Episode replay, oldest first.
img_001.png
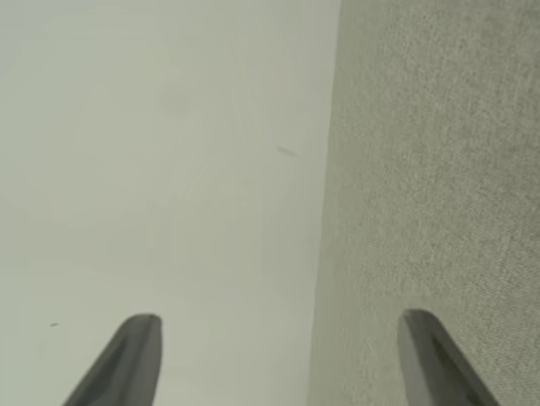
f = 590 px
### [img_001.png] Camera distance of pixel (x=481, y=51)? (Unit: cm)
18.9 cm.

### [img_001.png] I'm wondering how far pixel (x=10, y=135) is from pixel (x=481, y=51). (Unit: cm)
48.0 cm.

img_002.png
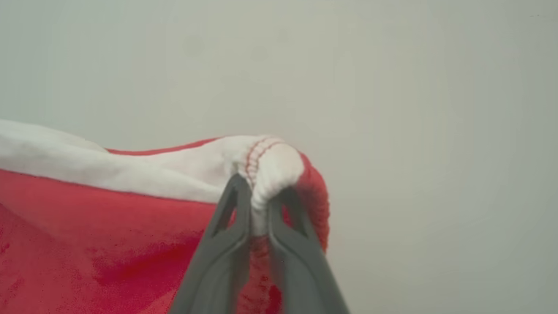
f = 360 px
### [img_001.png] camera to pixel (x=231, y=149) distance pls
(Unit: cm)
59.1 cm.

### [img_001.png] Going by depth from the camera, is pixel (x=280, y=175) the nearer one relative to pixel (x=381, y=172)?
No.

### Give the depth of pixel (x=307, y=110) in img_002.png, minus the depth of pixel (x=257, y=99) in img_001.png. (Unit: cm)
-14.1 cm.

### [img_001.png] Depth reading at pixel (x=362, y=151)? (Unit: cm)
30.5 cm.

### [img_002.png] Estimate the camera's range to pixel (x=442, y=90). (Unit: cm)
37.2 cm.

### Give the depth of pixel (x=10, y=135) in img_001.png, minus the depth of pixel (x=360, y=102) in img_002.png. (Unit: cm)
15.8 cm.

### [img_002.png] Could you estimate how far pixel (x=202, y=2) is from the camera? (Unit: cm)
45.8 cm.

